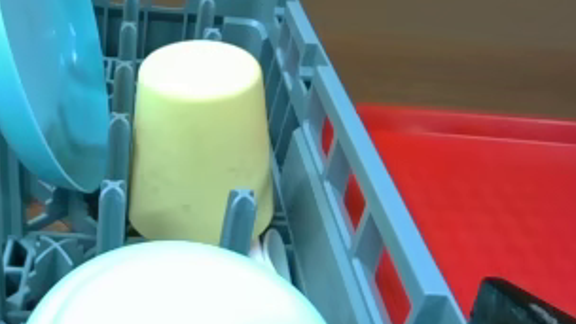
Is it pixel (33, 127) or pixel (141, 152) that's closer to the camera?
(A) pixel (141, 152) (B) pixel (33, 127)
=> (B) pixel (33, 127)
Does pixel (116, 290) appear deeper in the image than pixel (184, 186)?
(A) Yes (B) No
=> (B) No
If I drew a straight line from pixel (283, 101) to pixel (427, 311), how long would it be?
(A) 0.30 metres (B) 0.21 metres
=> (B) 0.21 metres
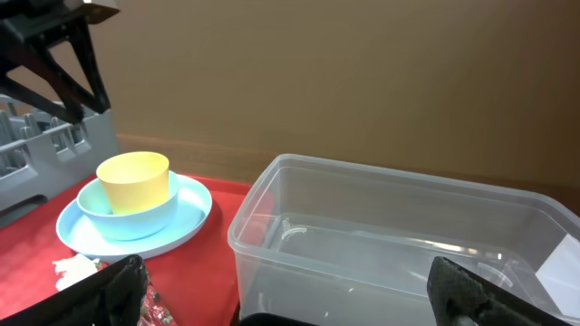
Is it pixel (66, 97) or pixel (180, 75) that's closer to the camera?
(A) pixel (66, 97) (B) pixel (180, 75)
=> (A) pixel (66, 97)
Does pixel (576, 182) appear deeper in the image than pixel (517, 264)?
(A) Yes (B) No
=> (A) Yes
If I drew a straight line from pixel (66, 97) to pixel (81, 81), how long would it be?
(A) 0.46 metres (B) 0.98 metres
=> (A) 0.46 metres
